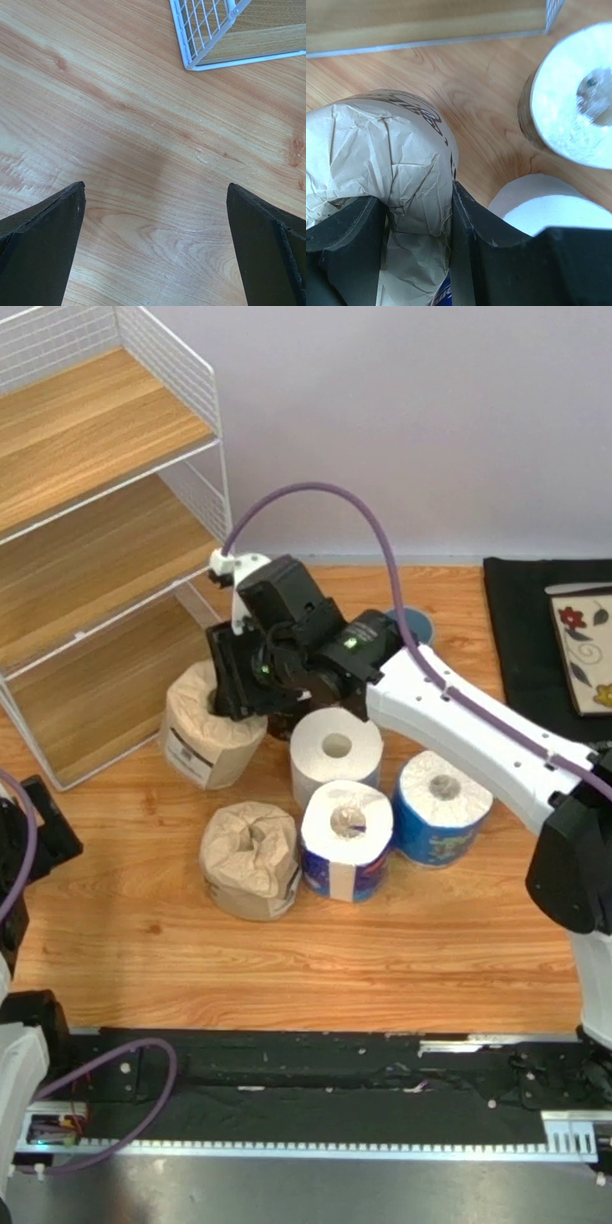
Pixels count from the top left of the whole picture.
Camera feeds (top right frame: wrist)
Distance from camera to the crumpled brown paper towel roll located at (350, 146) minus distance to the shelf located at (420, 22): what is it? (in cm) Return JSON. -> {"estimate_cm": -19.9}
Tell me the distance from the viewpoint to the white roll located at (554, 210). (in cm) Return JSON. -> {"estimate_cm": 21.8}
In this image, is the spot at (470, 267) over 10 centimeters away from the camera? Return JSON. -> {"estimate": false}
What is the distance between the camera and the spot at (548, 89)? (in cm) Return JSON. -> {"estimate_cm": 21.0}
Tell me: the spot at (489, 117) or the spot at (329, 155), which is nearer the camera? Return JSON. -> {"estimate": "spot at (329, 155)"}
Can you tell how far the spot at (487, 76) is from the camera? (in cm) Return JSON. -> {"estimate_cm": 31.4}
